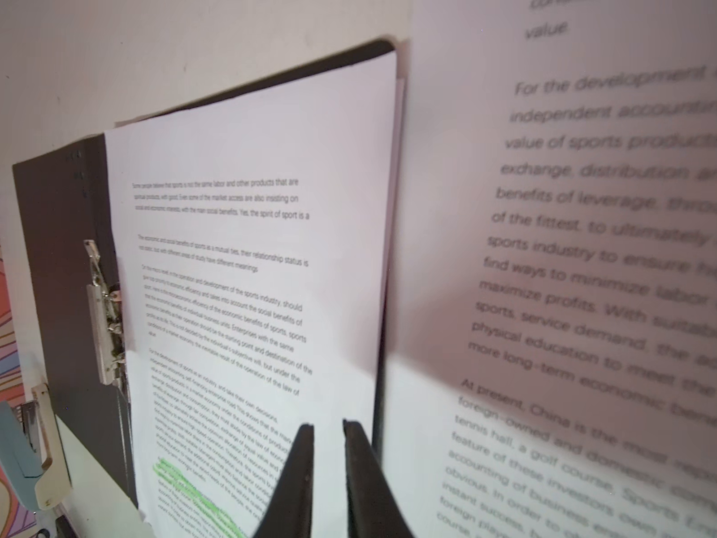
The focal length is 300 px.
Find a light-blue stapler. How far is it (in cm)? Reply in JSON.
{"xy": [22, 456], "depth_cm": 39.7}
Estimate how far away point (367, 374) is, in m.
0.119
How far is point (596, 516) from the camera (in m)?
0.084
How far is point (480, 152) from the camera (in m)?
0.088
